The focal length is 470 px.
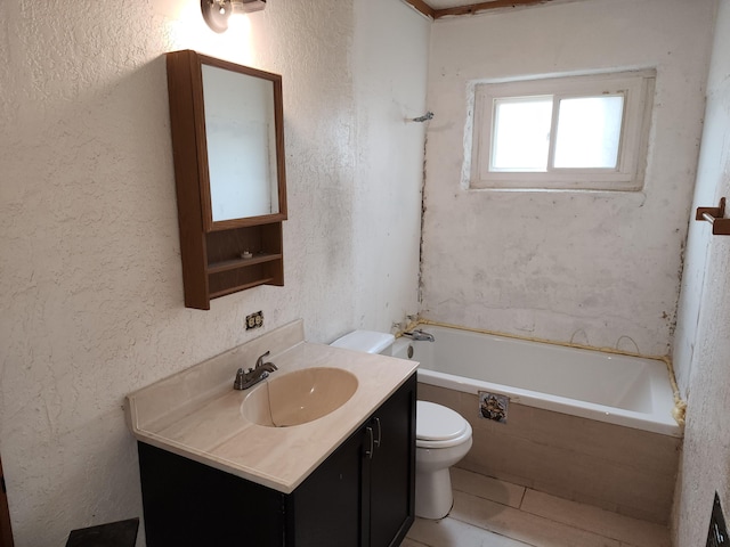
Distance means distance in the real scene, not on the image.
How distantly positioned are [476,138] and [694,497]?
2.25 m

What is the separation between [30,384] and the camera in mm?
1094

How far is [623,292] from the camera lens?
2746mm

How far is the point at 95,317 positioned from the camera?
4.02 ft

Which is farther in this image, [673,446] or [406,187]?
[406,187]

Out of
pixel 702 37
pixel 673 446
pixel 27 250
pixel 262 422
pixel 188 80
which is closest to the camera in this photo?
pixel 27 250

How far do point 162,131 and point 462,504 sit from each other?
201 centimetres

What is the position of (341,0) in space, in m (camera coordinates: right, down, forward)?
(-0.10, -1.21, 2.10)

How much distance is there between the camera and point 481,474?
2.45 metres

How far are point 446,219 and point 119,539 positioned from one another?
8.39 feet

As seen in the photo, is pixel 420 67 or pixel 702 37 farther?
pixel 420 67

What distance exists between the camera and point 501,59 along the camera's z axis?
2852 mm

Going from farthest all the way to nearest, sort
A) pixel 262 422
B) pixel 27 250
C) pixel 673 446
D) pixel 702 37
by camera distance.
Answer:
pixel 702 37
pixel 673 446
pixel 262 422
pixel 27 250

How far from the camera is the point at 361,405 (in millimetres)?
1504

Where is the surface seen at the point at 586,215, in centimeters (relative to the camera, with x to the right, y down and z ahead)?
(130, -34, 278)

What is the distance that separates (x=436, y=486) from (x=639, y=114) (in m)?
2.26

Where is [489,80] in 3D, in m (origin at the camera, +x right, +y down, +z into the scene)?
(0.77, -1.19, 2.92)

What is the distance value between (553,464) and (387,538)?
38.3 inches

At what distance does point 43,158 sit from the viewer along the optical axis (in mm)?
1081

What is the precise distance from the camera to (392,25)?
8.36ft

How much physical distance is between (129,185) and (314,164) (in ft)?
2.94

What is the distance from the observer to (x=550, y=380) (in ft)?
9.63

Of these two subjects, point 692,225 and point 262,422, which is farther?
point 692,225
